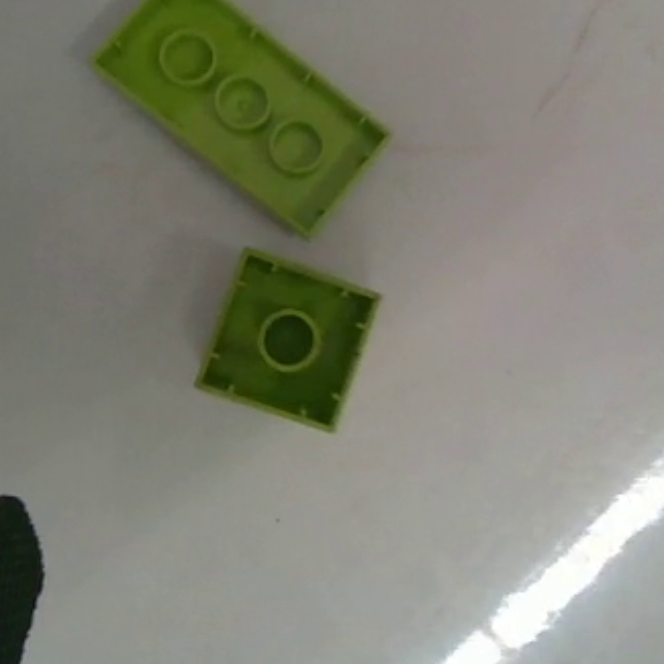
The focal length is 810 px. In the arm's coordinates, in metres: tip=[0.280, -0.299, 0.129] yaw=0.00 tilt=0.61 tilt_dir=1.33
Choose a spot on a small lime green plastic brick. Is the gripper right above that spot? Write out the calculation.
Small lime green plastic brick: at (188, 58)
Spot straight below the gripper: (331, 444)
Offset right in the picture ≈ -0.034 m
Offset up in the picture ≈ 0.091 m
Picture right, in the arm's axes = (cos(yaw), sin(yaw)) = (cos(0.00), sin(0.00)) = (1.000, 0.000)
Picture up, in the arm's axes = (-sin(yaw), cos(yaw)) = (0.000, 1.000)
Move = offset right · picture right + offset up · picture up = -0.034 · (1.000, 0.000) + 0.091 · (0.000, 1.000) = (-0.034, 0.091) m
Target = tip + move = (0.280, -0.299) + (-0.034, 0.091) = (0.246, -0.208) m
Distance to move = √((-0.034)² + 0.091²) = 0.097 m
Lined up (within 0.02 m)? 0.097 ≥ 0.02, so no
